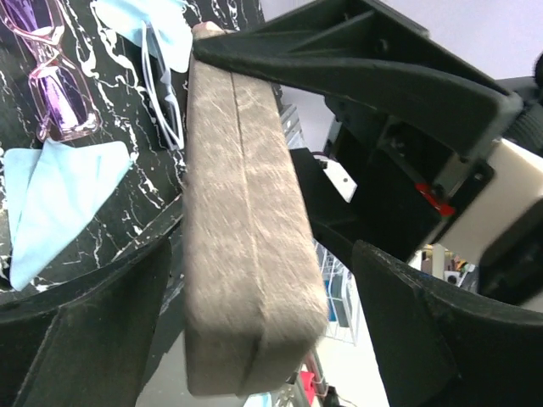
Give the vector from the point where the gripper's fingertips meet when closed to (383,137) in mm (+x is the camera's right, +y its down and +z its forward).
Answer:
(60, -52, 14)

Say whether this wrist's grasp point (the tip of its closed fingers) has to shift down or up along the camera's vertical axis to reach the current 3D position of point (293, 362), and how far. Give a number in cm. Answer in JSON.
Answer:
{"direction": "down", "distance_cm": 2.2}

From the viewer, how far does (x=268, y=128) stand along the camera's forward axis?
0.375 ft

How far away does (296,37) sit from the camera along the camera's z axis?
0.152 m

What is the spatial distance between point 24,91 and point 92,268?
0.172 m

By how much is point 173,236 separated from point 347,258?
31.2cm

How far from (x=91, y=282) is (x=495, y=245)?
0.504 ft

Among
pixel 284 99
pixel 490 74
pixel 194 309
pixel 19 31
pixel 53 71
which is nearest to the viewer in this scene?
pixel 194 309

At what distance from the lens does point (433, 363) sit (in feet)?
0.257

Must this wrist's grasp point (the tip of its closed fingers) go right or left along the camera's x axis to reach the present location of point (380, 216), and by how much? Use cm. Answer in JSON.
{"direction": "right", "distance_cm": 6.2}

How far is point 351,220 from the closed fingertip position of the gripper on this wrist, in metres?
0.061

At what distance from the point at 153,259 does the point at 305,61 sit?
0.315ft

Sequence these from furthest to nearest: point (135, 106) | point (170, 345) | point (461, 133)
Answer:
1. point (170, 345)
2. point (135, 106)
3. point (461, 133)

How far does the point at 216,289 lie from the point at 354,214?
12.9 centimetres

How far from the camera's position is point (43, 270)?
0.962 feet

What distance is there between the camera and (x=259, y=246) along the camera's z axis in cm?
8.2

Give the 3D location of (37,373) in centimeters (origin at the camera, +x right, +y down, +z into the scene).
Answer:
(-4.3, 3.2, 6.2)

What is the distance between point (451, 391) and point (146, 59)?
408 mm

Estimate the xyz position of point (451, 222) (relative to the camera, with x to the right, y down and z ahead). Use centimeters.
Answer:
(8.4, 0.7, 14.9)

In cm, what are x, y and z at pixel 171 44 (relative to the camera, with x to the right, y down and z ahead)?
(-12.1, -20.9, 42.6)

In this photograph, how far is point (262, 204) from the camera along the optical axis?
90mm

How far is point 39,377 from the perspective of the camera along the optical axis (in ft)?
0.207

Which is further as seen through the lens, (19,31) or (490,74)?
(490,74)

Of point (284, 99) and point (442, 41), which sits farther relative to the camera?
point (284, 99)

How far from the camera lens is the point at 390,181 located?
0.534 ft

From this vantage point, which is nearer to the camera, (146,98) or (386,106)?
(386,106)

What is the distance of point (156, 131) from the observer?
1.349ft
